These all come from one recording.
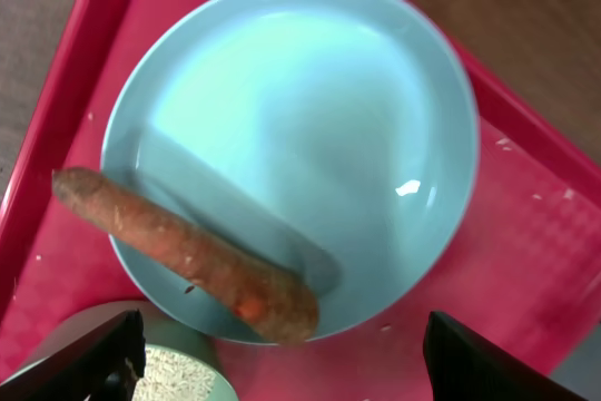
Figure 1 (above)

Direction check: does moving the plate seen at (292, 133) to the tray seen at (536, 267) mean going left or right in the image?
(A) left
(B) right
B
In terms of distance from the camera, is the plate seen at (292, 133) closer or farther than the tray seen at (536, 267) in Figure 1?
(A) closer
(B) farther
A
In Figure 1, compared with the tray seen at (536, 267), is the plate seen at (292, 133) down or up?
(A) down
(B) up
B
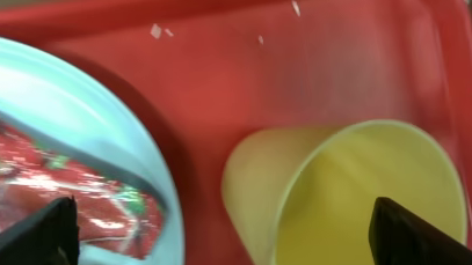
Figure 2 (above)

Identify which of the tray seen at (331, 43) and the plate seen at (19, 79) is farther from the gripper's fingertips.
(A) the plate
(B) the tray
B
